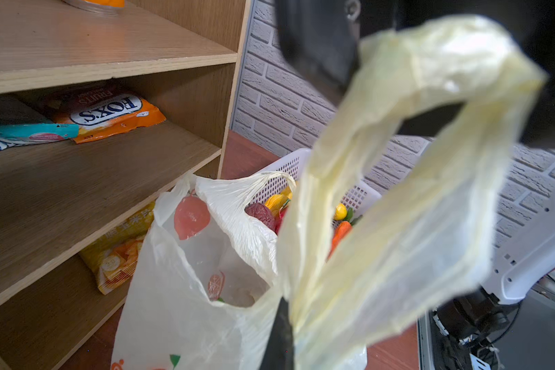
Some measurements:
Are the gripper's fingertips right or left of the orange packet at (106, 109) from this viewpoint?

Right.

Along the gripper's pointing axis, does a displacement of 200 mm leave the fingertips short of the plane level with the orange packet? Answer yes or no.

Yes.

